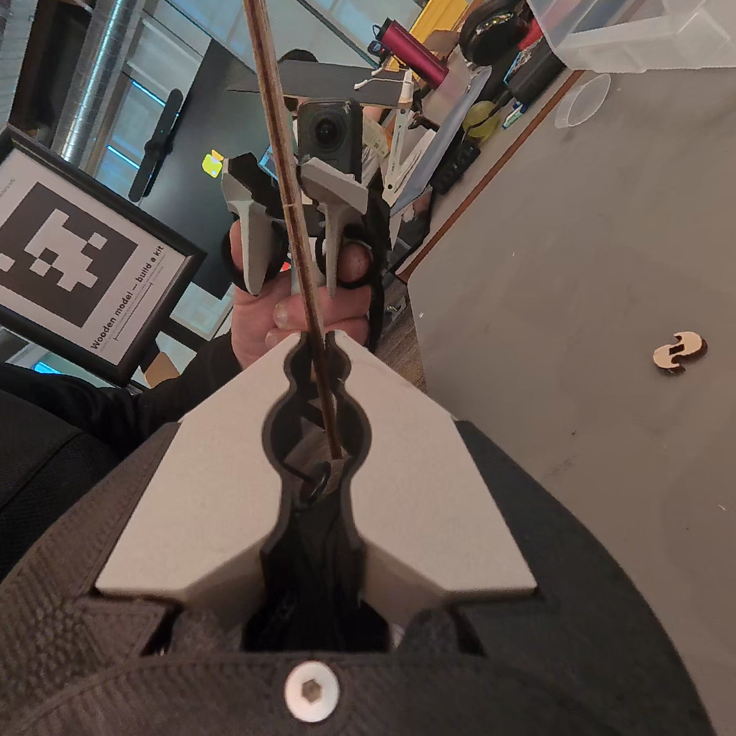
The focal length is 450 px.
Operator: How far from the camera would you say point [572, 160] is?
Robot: That's 400 millimeters.
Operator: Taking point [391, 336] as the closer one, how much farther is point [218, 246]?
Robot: Estimated 3160 millimeters.
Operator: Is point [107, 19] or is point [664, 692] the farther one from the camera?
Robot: Point [107, 19].
